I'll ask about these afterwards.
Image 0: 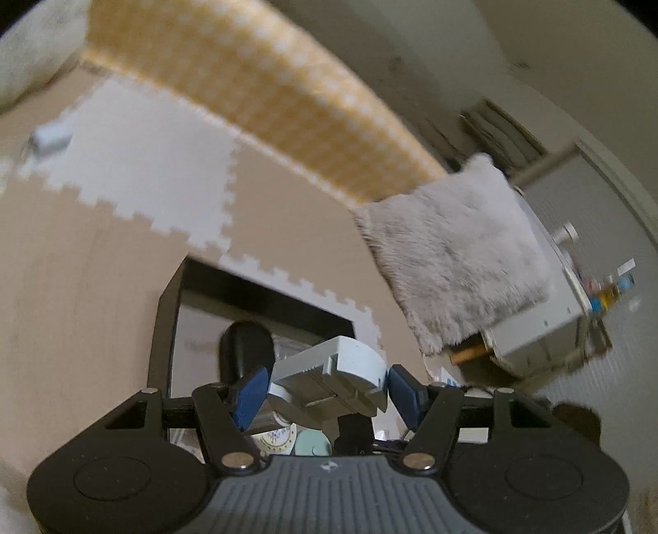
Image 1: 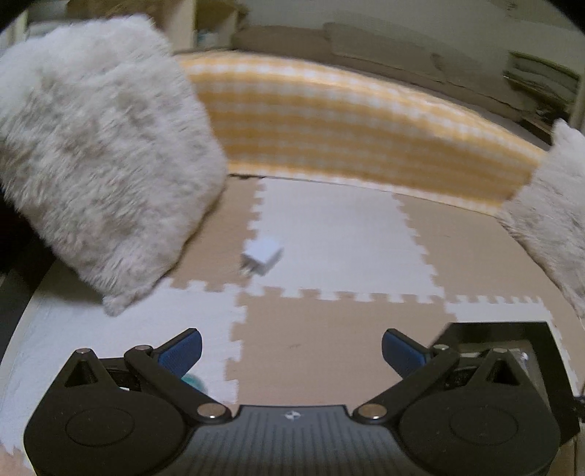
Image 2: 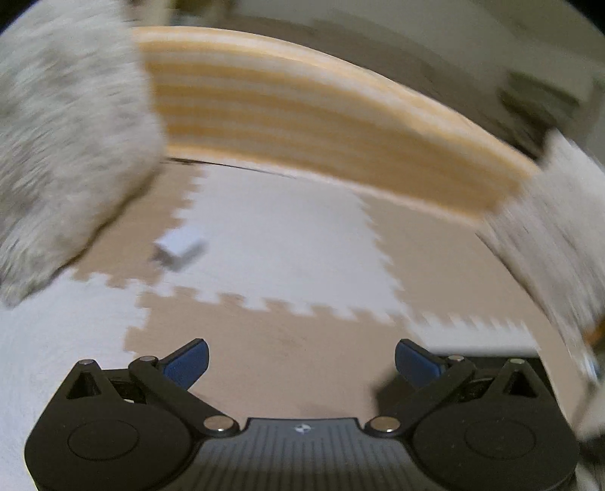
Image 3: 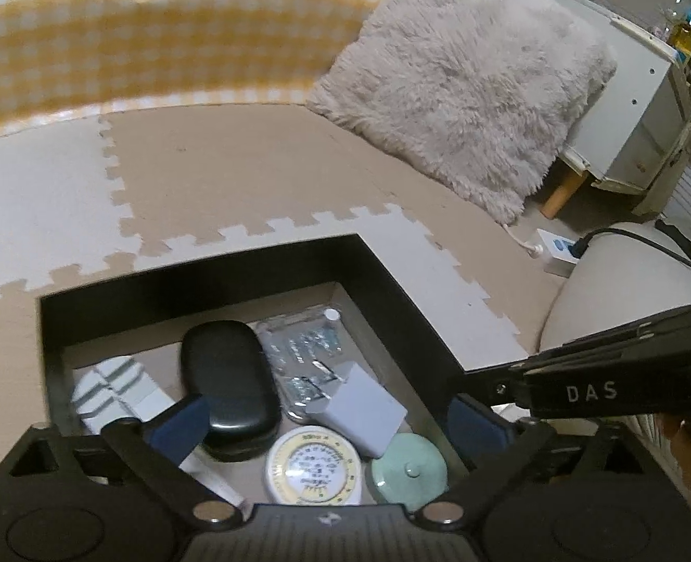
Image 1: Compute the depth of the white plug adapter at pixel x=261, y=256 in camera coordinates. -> 0.35 metres
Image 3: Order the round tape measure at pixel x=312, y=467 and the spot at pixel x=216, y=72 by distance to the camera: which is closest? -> The round tape measure at pixel x=312, y=467
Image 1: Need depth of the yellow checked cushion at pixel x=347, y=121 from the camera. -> 0.43 metres
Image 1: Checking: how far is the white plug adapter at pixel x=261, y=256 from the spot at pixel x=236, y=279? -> 0.04 metres
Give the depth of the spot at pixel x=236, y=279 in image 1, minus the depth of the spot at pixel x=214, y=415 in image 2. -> 0.28 metres
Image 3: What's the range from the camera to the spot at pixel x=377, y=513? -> 0.06 metres
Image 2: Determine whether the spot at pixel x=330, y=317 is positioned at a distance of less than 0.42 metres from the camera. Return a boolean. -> True
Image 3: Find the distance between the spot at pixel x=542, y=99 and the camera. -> 0.43 metres
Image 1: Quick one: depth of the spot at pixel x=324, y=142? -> 0.48 metres
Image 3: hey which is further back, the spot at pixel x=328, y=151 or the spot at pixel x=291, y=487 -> The spot at pixel x=328, y=151
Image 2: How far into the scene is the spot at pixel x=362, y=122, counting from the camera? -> 0.40 metres
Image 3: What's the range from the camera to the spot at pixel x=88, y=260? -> 0.25 metres
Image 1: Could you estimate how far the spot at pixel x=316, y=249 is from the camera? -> 0.40 metres
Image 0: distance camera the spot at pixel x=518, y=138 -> 1.49 metres
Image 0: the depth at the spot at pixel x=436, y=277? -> 0.59 metres
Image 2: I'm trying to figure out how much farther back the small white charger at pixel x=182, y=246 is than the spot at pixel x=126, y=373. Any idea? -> 0.19 metres
